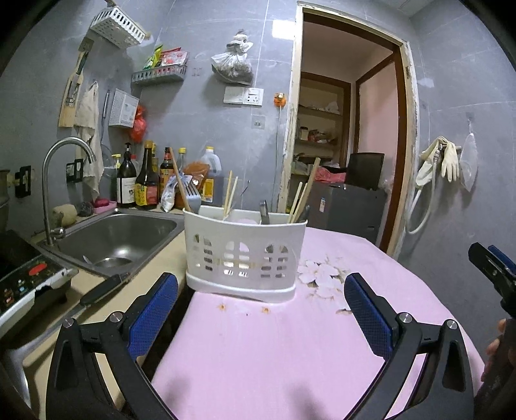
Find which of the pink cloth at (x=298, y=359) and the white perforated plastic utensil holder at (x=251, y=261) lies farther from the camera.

the white perforated plastic utensil holder

